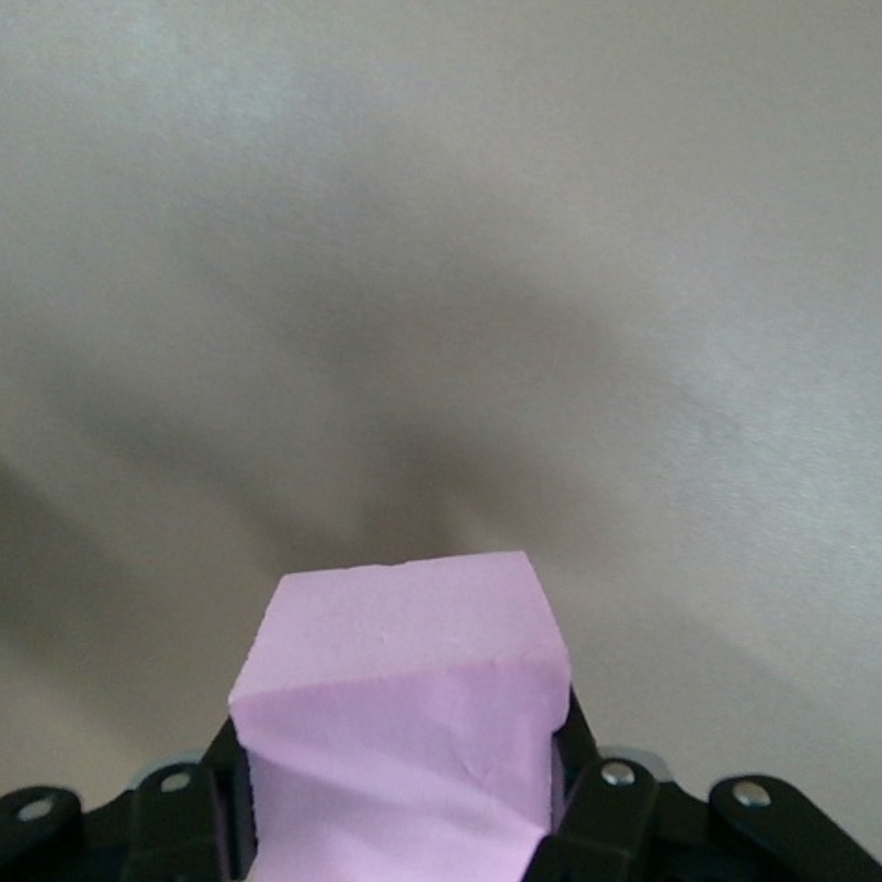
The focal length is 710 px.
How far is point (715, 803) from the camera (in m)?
0.106
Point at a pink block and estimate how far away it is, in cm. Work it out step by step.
Position in the image: (401, 697)
Endpoints: (232, 717), (565, 717)
Apparent size = 565 - 232 = 333 px
Actual size ~ 6.0 cm
Distance from the camera = focal length * actual size / apparent size = 710 * 6.0 / 333 = 12.8 cm
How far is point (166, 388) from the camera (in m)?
0.285
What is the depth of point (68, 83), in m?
0.280
